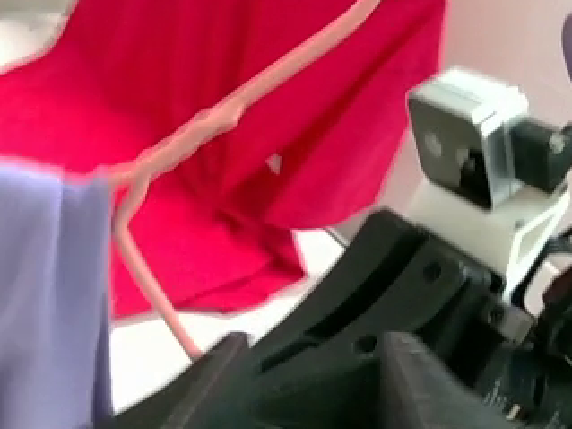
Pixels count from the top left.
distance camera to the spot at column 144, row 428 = 3.6 inches
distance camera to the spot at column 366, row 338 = 9.3 inches
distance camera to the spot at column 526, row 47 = 29.3 inches
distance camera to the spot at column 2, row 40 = 31.9 inches
